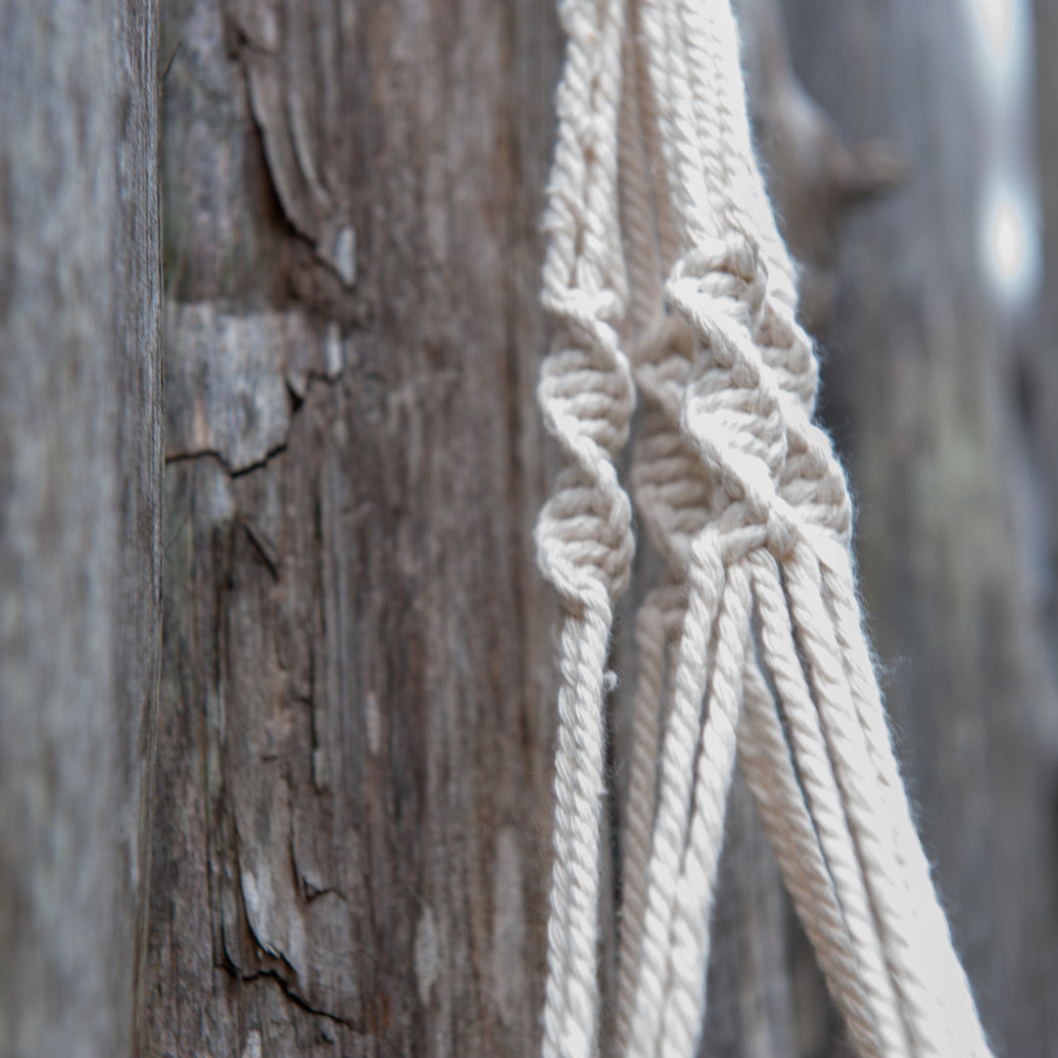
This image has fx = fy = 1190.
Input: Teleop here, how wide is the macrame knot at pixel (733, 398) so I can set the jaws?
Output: About 1.7 cm
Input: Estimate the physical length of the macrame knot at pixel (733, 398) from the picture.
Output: About 5.5 cm
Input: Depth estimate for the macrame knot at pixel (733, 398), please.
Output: About 21.4 cm
